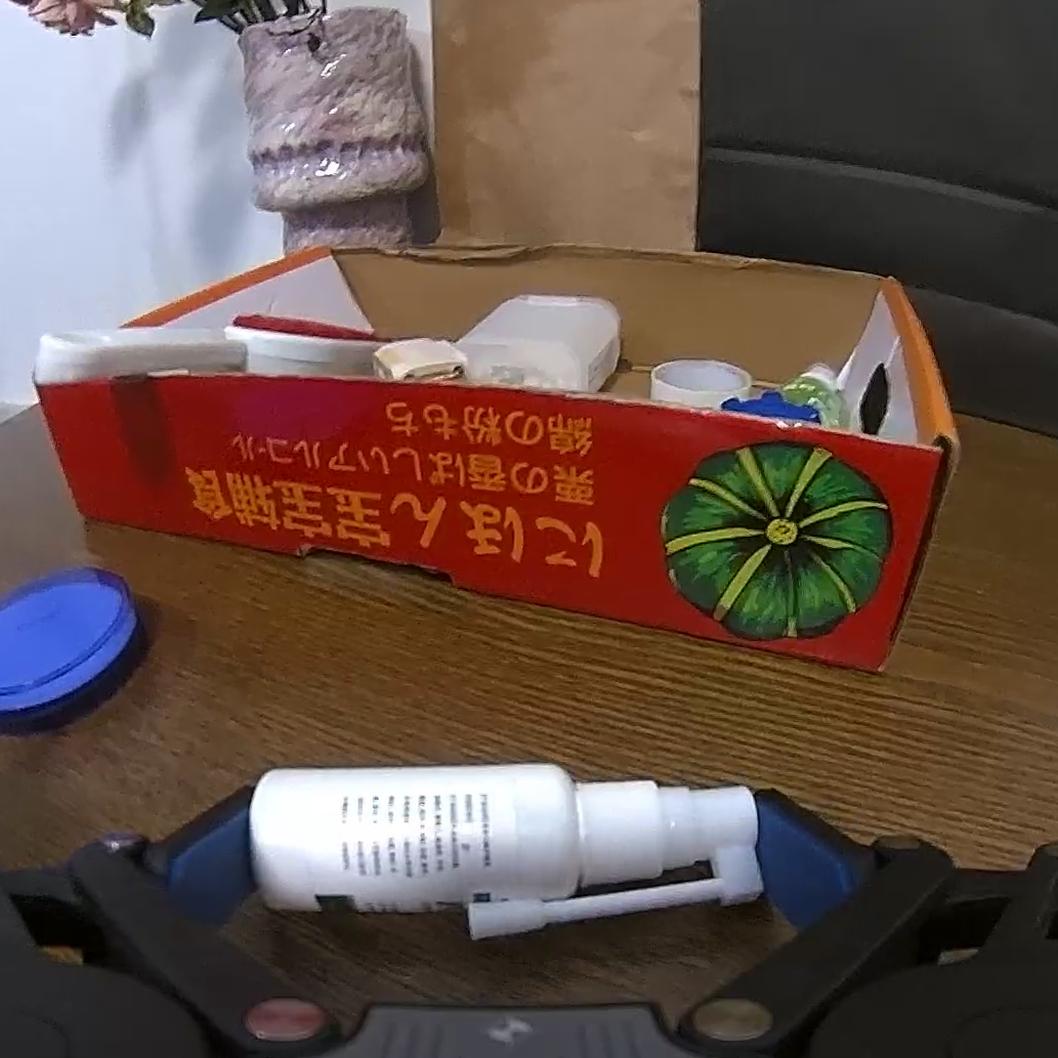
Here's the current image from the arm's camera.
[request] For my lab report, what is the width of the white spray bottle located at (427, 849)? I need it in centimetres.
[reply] 2.9 cm
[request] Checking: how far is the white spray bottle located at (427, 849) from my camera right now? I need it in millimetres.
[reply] 120 mm
